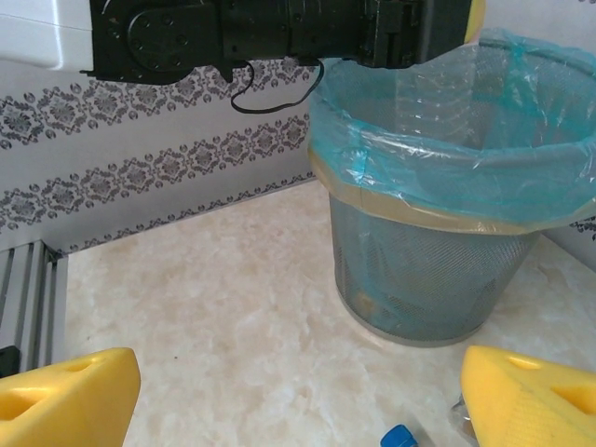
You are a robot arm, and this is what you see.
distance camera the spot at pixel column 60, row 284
Estimated at 56.4 centimetres.

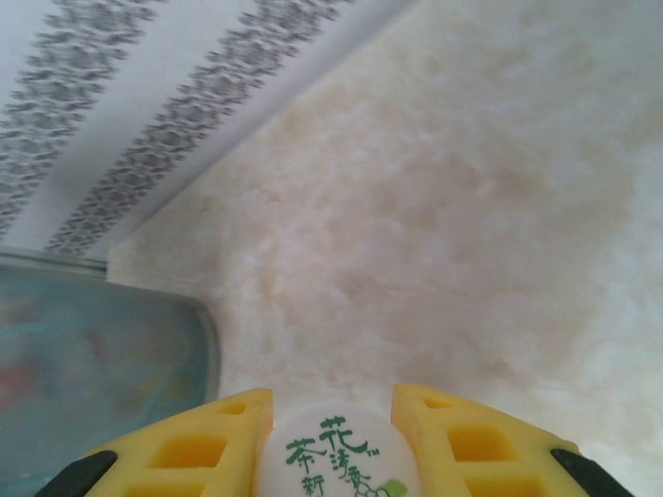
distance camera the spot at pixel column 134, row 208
Estimated at 68.9 centimetres.

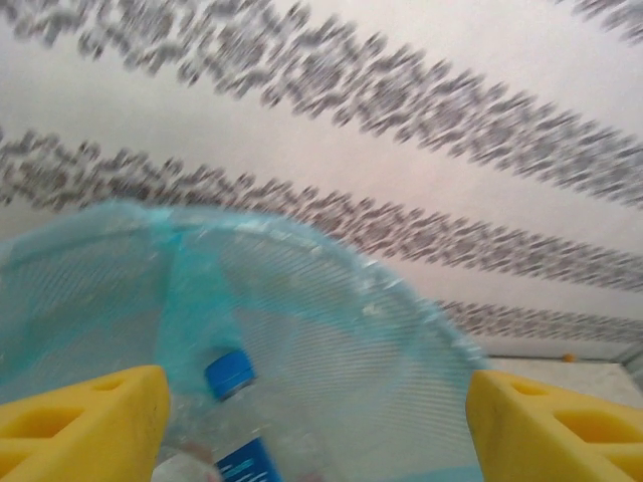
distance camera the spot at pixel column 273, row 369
Estimated at 27.2 centimetres.

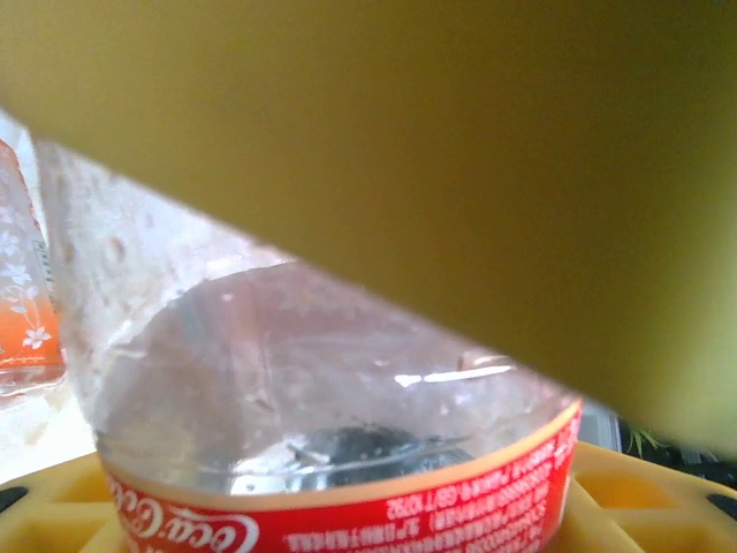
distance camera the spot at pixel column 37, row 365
Estimated at 21.0 centimetres.

